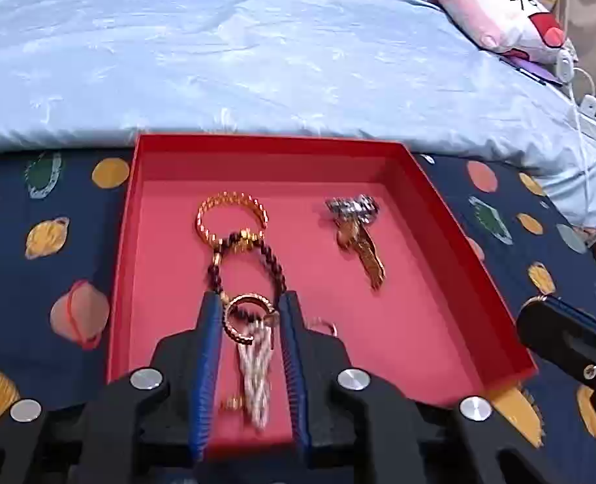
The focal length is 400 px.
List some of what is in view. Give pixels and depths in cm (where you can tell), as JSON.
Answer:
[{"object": "gold hoop ring", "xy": [247, 317]}, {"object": "red tray", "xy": [452, 231], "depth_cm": 29.8}, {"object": "gold bracelet", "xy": [232, 210]}, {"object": "light blue pillow", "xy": [237, 62], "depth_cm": 44.8}]

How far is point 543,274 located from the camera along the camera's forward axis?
13.90 inches

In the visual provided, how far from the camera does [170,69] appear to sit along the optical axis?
407 millimetres

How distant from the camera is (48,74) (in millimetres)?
351

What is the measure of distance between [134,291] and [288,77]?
1.042 feet

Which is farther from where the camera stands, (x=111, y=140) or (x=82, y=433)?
(x=111, y=140)

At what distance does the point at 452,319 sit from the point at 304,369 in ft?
0.782

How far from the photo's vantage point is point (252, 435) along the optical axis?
0.206 m

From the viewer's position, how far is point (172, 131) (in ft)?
1.098

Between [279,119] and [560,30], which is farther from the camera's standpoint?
[560,30]

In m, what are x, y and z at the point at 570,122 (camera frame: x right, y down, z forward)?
(0.552, -0.215, 0.639)

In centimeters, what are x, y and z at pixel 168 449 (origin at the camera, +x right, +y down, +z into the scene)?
(-2.4, 4.1, 6.8)

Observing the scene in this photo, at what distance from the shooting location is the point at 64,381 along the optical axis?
0.200 m

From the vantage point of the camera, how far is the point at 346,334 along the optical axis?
0.881 ft

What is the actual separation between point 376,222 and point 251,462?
228 millimetres

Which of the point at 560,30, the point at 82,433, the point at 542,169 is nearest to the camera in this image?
the point at 82,433

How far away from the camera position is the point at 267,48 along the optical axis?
1.648ft

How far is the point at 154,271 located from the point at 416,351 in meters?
0.193
